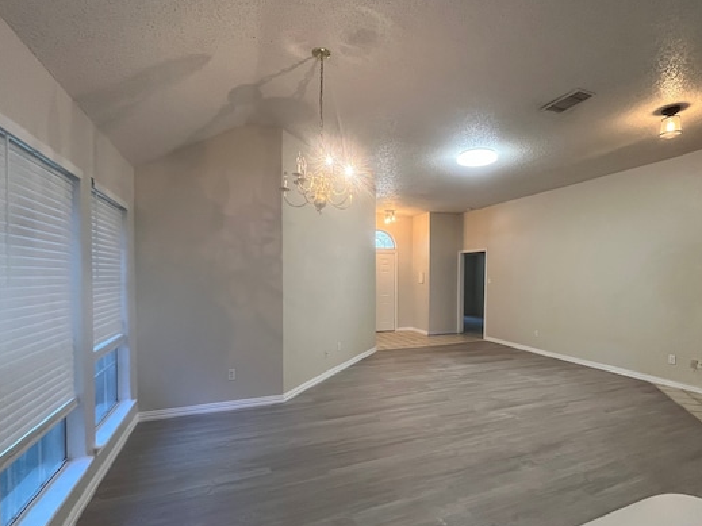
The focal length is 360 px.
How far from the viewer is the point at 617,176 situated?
490 centimetres

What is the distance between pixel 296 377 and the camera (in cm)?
414

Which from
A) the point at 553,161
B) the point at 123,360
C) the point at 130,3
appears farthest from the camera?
the point at 553,161

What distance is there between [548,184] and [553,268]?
54.6 inches

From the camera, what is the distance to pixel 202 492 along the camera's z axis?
230 cm

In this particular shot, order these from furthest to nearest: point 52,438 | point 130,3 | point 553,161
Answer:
point 553,161
point 52,438
point 130,3

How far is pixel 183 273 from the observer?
362 cm

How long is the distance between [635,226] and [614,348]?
1.72m

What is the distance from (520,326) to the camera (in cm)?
661

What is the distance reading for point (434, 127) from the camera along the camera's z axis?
3486mm

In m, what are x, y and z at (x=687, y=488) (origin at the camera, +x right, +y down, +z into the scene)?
(2.17, 1.45, 2.08)

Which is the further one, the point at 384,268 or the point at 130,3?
the point at 384,268

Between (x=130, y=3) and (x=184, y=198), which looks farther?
(x=184, y=198)

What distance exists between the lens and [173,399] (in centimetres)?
360

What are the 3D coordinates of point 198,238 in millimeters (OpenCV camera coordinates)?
(-1449, -220, 3661)

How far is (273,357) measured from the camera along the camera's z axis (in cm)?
383

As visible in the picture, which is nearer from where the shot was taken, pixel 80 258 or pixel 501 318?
pixel 80 258

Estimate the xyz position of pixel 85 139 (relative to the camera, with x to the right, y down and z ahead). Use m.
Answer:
(-1.69, -0.78, 2.56)

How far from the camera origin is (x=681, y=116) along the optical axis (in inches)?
122

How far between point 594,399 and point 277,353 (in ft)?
11.5

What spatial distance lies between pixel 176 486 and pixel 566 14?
362 centimetres

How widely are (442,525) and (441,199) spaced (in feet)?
18.7

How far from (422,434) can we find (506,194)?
15.6 ft
